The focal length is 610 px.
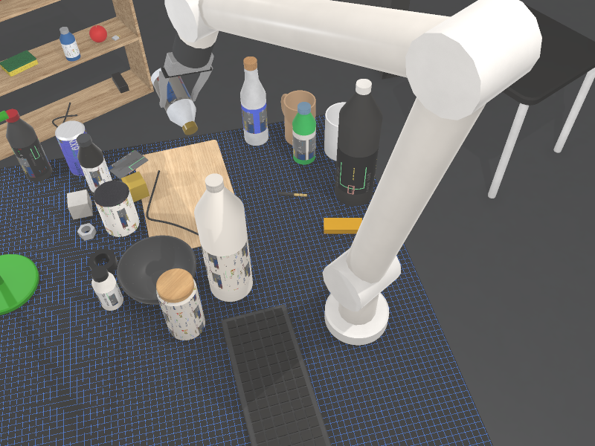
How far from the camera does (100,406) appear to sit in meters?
1.087

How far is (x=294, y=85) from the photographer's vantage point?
2609 mm

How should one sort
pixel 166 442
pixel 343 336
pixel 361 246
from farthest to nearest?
pixel 343 336 > pixel 166 442 > pixel 361 246

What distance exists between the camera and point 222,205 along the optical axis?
102.8 cm

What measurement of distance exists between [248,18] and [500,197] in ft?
5.082

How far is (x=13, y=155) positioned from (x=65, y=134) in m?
1.155

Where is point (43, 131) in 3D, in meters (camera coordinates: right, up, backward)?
(-1.013, 0.363, -2.421)

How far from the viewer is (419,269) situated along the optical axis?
200.1 centimetres

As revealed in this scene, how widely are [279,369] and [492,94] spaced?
68.2 centimetres

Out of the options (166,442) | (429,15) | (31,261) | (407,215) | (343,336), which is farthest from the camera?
(31,261)

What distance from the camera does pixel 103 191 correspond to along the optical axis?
4.155ft

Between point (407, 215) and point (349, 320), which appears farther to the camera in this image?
point (349, 320)

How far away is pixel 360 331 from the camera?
3.737 feet

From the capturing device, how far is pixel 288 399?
1.075 m

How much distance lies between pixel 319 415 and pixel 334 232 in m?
0.414

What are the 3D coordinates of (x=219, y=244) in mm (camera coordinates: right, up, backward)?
(-138, -39, -1075)

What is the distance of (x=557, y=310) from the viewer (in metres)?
1.899

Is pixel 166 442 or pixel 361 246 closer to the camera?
pixel 361 246

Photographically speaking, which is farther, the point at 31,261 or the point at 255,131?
the point at 255,131

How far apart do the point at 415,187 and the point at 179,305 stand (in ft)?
1.632

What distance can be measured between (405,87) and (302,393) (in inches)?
71.34

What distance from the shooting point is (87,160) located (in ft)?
4.306

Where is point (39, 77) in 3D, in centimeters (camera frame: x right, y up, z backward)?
(-94.5, 53.3, -222.6)
